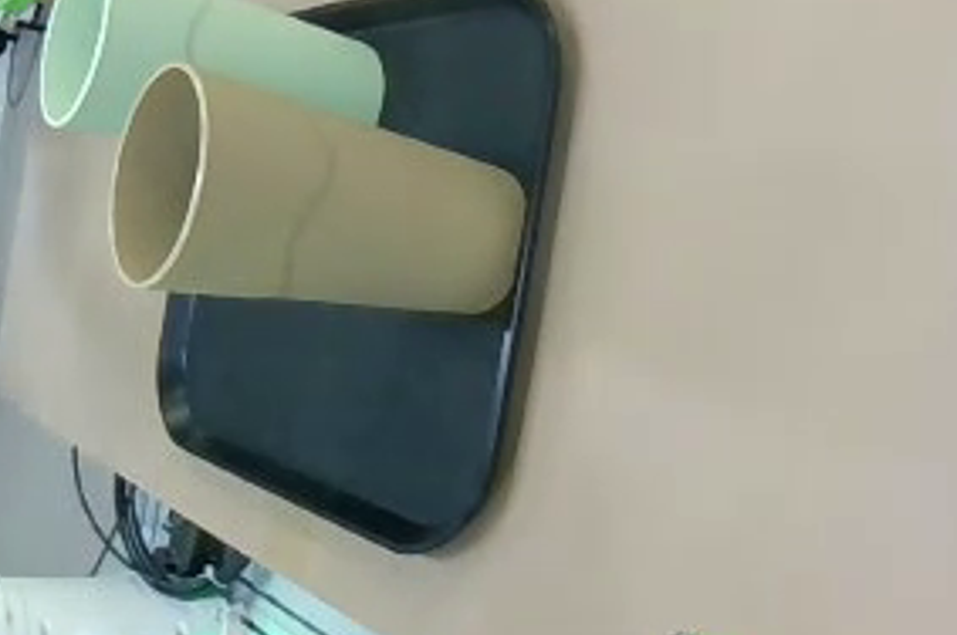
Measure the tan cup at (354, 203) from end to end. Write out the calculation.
Physical size ≈ 16.9 cm
Edge pixels: (115, 169), (523, 227)
Size in pixels = √((523 - 115)² + (227 - 169)²) = 412 px
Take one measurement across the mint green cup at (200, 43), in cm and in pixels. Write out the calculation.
Physical size ≈ 16.1 cm
Edge pixels: (45, 43), (363, 43)
Size in pixels = 363 - 45 = 318 px
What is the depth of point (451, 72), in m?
0.566
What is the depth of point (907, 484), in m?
0.342
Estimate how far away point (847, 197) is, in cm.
37.4
